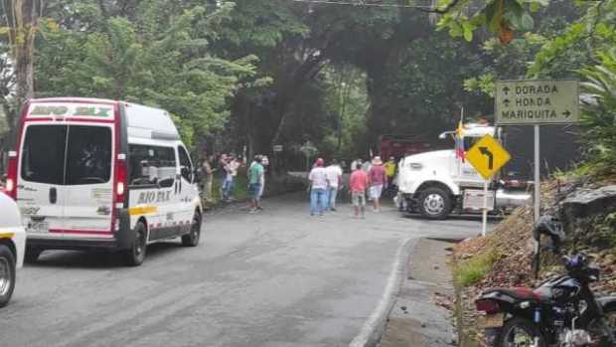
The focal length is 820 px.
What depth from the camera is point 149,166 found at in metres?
13.2

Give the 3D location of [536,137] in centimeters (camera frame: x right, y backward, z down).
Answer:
(286, -1026, -45)

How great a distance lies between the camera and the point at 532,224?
39.6ft

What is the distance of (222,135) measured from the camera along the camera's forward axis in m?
46.4

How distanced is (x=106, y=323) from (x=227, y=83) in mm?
16950

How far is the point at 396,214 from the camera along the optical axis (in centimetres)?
2631

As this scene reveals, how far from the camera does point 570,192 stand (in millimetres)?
11414

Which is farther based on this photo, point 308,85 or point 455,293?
point 308,85

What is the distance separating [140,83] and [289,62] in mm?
15350

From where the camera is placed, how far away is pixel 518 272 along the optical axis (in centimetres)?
1064

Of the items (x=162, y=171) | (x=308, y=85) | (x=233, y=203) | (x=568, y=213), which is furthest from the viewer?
(x=308, y=85)

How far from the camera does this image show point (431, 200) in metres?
24.8

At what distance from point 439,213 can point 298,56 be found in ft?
47.1

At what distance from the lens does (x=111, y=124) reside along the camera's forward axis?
12.1m

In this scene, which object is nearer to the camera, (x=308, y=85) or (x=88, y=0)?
(x=88, y=0)

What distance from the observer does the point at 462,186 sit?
81.0 feet

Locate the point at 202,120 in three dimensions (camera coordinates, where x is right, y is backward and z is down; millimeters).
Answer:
(-2947, -22797, -1466)

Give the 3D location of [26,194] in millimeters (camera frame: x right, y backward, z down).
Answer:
(-4212, -12242, 312)

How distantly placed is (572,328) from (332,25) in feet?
86.3

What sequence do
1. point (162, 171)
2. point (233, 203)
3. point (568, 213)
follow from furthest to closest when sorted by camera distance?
point (233, 203), point (162, 171), point (568, 213)

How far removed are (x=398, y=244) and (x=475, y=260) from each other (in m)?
4.60

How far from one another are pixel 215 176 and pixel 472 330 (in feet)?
98.2
